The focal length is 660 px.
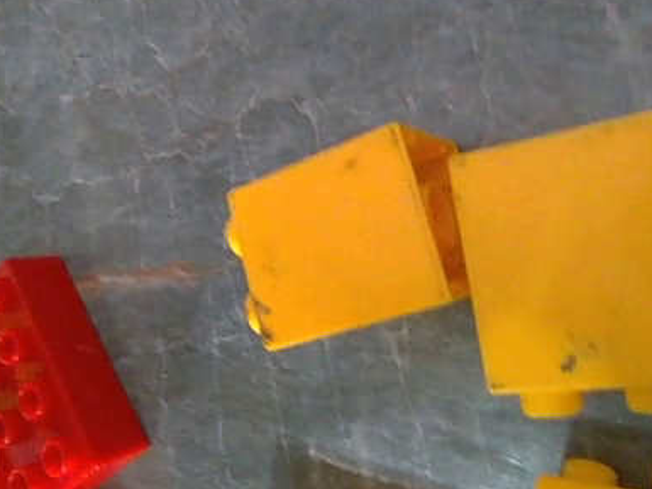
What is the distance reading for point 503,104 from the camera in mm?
134

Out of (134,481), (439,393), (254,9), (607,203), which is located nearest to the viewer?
(607,203)

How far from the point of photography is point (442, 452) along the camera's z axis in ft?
0.467

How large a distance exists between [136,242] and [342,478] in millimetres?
84

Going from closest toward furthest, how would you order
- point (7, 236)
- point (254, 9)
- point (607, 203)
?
point (607, 203) < point (254, 9) < point (7, 236)

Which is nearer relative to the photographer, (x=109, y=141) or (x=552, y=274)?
(x=552, y=274)

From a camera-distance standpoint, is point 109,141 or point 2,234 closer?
point 109,141

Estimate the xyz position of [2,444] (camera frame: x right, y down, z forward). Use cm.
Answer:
(-8.6, 5.3, 17.8)

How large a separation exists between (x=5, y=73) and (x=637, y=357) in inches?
8.00

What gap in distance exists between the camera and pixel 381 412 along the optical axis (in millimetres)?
149

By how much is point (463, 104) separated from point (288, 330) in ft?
0.196

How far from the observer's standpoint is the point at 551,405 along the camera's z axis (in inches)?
4.10

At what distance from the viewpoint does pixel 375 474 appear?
0.150m

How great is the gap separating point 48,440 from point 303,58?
11.5cm

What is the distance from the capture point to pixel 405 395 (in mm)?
146

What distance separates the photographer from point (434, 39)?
0.141 m

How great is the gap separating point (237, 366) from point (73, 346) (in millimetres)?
46

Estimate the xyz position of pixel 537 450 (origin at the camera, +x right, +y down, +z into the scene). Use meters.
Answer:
(0.042, 0.040, 0.133)

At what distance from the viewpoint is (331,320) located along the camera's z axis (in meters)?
0.119

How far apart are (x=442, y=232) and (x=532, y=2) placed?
0.055m

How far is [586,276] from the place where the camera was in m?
0.097

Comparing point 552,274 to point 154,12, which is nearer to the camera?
point 552,274

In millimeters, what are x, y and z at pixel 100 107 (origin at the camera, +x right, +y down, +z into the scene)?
(-66, -40, 191)
